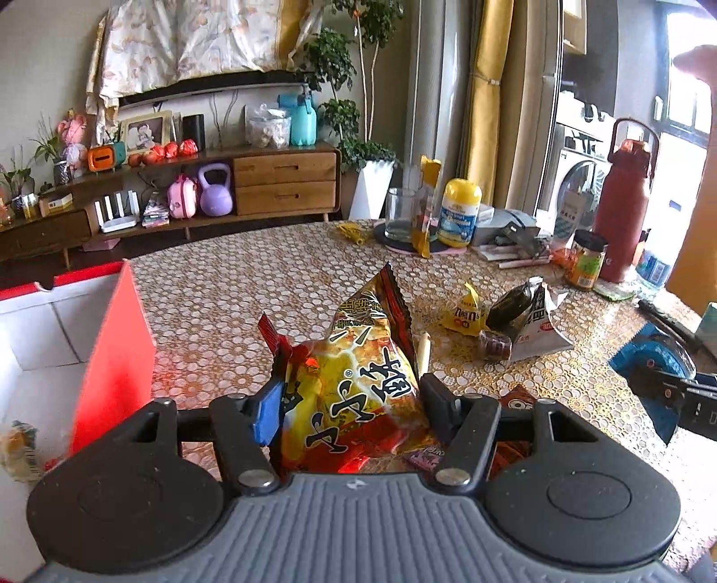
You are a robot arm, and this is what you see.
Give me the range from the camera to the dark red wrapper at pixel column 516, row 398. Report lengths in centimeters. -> roughly 23.9cm
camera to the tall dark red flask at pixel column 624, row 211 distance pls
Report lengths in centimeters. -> roughly 42.4cm
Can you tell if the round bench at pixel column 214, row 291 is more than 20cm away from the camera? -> yes
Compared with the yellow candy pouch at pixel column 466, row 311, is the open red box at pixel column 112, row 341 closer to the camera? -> yes
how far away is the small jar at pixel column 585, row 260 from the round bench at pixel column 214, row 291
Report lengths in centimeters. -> roughly 53.7cm
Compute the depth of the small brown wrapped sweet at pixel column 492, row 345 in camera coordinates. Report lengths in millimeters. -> roughly 303mm
